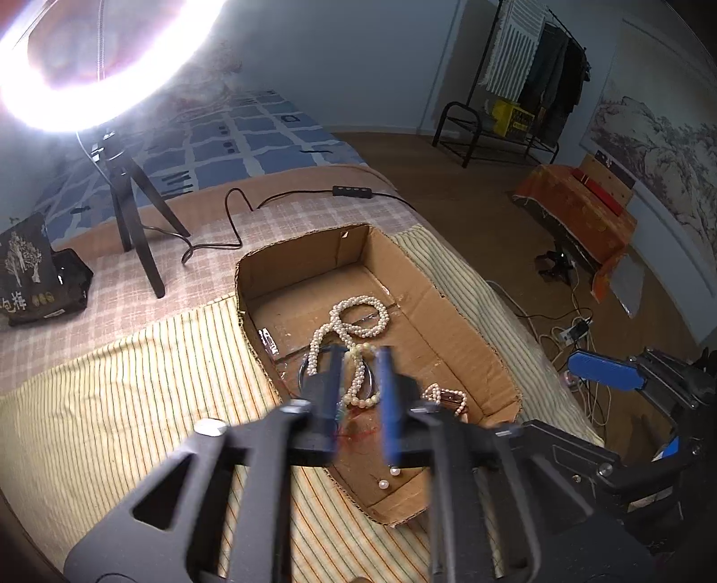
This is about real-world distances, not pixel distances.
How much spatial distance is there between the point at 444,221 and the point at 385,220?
0.764 m

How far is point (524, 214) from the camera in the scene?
134.5 cm

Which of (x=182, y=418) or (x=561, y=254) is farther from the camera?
(x=561, y=254)

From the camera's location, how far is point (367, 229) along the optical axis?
318 mm

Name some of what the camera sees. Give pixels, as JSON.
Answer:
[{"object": "red cord", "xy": [360, 435]}]

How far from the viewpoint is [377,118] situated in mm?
1681

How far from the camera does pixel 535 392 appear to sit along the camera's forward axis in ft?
0.887

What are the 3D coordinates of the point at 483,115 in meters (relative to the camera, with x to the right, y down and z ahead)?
(0.835, -1.123, 1.473)

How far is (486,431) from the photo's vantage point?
0.062 m

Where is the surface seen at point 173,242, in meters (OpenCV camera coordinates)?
(-0.269, -0.058, 0.332)

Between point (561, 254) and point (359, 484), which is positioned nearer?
point (359, 484)

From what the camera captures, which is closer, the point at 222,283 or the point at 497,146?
the point at 222,283

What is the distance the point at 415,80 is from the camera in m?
1.517

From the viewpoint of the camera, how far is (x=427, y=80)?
154.3 cm

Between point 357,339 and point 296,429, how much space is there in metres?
0.213

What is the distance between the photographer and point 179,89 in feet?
2.018

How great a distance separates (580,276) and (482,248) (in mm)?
634

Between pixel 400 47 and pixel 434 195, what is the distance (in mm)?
1095
